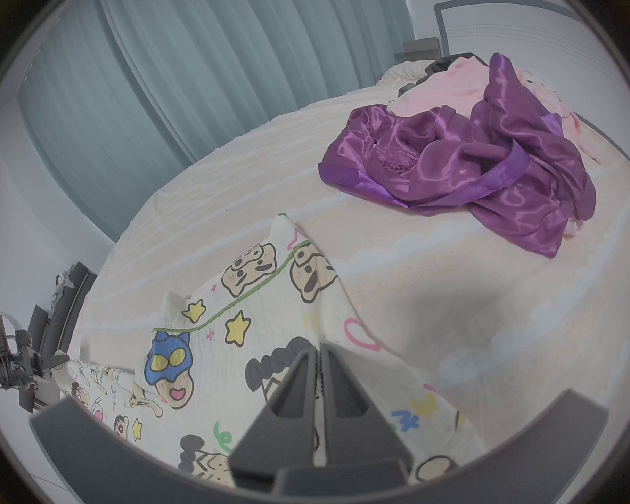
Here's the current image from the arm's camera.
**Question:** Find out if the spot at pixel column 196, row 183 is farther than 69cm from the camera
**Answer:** Nope

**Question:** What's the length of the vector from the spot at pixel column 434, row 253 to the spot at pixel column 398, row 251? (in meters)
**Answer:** 0.022m

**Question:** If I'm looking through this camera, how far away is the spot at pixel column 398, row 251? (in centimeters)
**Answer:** 10.9cm

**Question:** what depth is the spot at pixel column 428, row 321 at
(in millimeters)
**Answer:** 78mm

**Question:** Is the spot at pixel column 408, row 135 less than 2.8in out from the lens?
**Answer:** Nope

